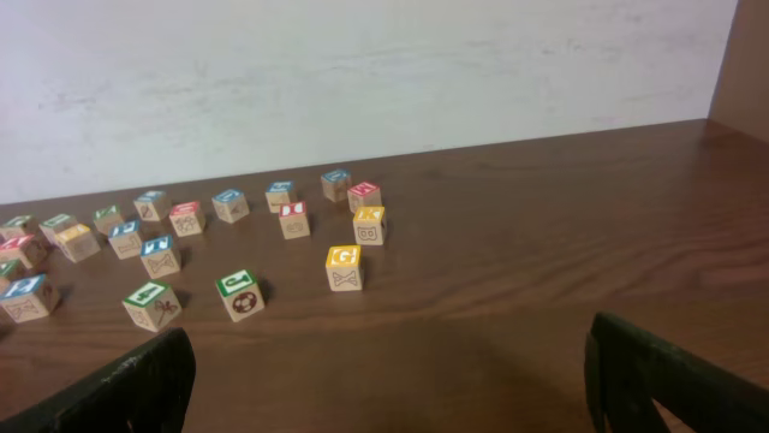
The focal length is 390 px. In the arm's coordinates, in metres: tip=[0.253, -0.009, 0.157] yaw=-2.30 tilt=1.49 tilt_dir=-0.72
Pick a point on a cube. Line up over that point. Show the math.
Cube: pixel (153, 307)
Spot straight below the gripper: below the picture
Gap right in the picture ≈ -0.212 m
Gap up in the picture ≈ 0.185 m
Picture right, in the arm's axes = (cos(yaw), sin(yaw)) = (cos(-2.30), sin(-2.30)) = (-0.666, -0.746)
Picture up, in the arm's axes = (-sin(yaw), cos(yaw)) = (0.746, -0.666)
Move = gap right × picture right + gap up × picture up = -0.212 × (-0.666, -0.746) + 0.185 × (0.746, -0.666) = (0.279, 0.035) m
Goal = tip + move = (0.253, -0.009) + (0.279, 0.035) = (0.532, 0.026) m
Length of the move = √(0.279² + 0.035²) = 0.281 m
Lined up already (within 0.02 m)? 0.281 ≥ 0.02, so no
